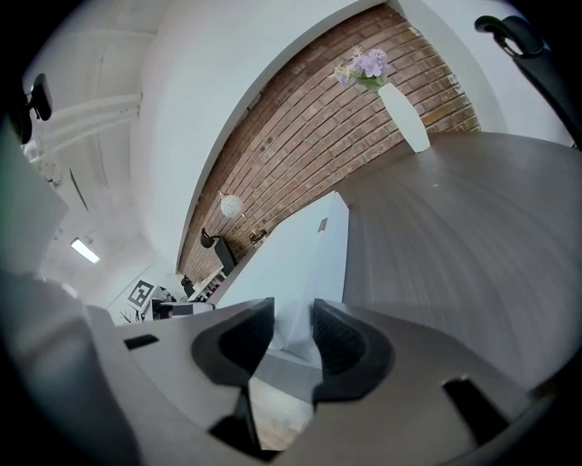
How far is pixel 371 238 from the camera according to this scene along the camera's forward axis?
0.675 ft

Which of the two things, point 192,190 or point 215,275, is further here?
point 215,275

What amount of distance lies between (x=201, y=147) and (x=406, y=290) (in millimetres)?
1173

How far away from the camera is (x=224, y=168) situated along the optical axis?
3.131 ft

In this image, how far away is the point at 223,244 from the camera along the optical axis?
1.218 meters

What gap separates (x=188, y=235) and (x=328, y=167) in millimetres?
2120

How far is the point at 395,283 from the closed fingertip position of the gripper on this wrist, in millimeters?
114

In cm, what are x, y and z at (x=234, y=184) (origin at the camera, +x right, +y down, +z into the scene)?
(-46.6, -38.8, 100.5)

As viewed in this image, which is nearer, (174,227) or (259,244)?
(259,244)

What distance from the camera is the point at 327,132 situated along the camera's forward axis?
60.9 cm

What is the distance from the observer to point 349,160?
25.59 inches

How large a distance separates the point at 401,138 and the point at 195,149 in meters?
1.266

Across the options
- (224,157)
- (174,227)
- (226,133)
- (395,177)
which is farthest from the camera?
(174,227)

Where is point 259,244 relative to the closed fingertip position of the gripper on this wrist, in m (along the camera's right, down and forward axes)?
(-0.204, 0.017, 0.745)

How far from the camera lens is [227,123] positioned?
62.7cm

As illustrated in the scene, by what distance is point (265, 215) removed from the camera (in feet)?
3.470

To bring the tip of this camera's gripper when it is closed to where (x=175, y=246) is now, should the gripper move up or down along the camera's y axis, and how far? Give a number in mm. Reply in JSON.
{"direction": "down", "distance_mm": 169}

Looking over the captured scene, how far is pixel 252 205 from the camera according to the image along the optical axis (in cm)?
105.4

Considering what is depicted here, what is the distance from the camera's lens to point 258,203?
102.0 centimetres

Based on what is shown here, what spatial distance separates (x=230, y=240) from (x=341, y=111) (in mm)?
1466

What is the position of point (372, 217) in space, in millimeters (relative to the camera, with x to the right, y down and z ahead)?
(156, -30, 247)

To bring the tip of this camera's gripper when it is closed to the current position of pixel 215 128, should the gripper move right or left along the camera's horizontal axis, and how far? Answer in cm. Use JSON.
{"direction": "left", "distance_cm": 46.6}

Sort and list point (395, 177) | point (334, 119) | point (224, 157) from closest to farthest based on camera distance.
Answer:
point (395, 177), point (334, 119), point (224, 157)

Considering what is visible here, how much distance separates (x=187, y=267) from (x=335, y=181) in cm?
347.4

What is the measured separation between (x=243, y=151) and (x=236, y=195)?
356 millimetres

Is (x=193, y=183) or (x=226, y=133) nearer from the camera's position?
(x=226, y=133)

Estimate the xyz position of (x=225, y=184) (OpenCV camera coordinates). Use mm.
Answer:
(-552, -403, 1029)
